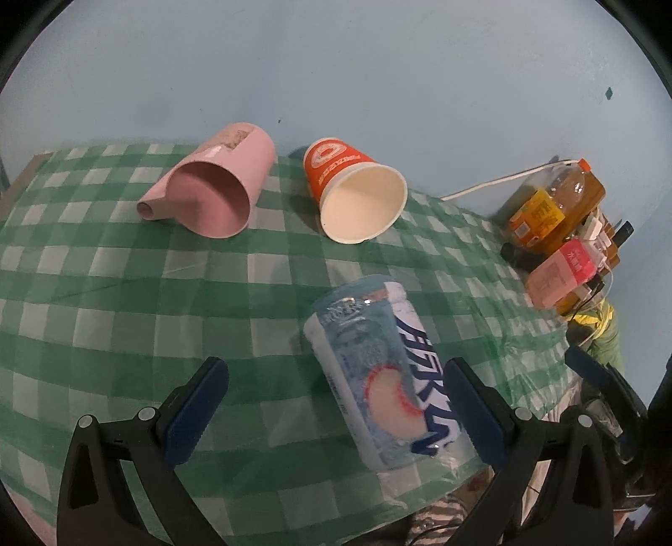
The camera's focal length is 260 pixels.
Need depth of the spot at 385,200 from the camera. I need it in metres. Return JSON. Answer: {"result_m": 0.253}
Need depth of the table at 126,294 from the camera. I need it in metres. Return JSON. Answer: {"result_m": 0.142}
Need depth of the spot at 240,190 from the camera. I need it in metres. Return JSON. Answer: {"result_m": 0.211}
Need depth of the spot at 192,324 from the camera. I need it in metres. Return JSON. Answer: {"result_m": 0.155}
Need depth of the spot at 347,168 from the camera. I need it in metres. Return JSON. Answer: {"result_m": 0.203}
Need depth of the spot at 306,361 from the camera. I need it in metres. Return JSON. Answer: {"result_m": 0.174}
